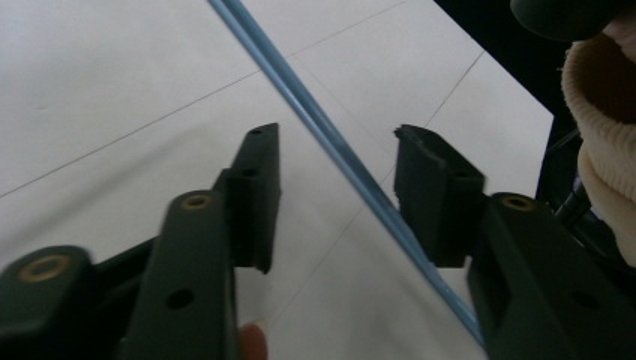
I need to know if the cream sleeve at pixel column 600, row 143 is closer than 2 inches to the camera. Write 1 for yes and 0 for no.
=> 0
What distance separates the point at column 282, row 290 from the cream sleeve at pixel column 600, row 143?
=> approximately 4.5 inches
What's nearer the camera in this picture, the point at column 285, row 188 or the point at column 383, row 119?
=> the point at column 285, row 188
